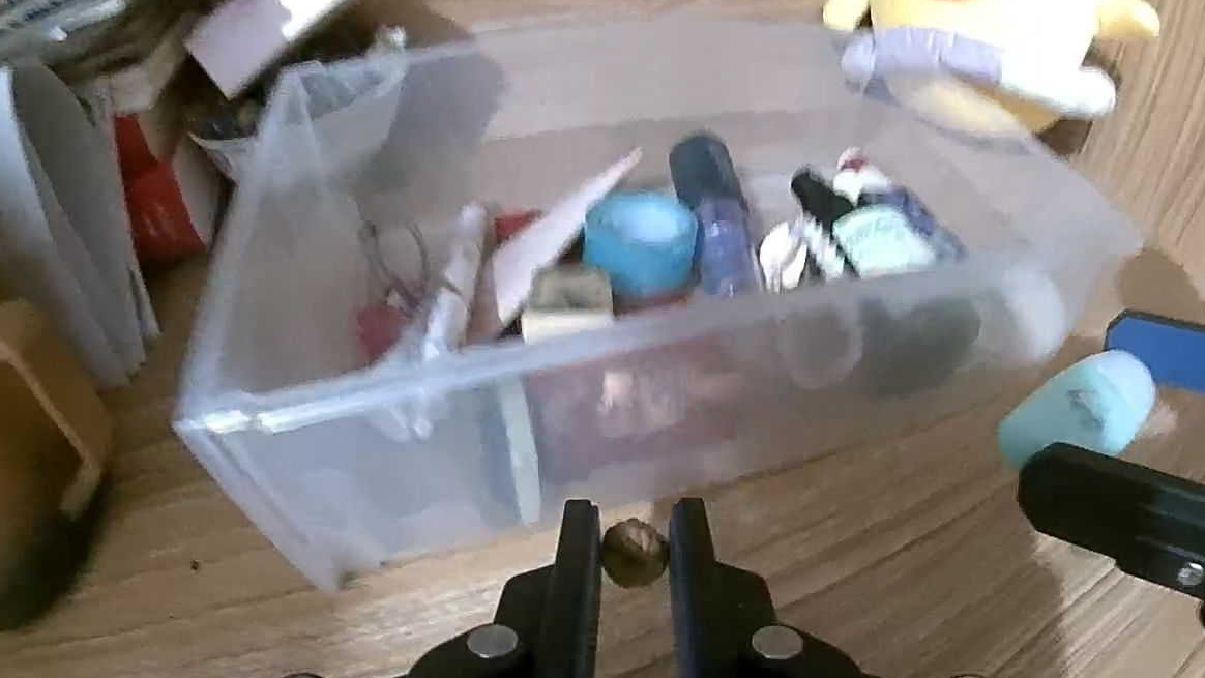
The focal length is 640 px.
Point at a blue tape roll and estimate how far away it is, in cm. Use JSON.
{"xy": [640, 234], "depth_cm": 22.4}
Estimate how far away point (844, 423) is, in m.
0.179
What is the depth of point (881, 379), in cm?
16.4
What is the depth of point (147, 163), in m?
0.189
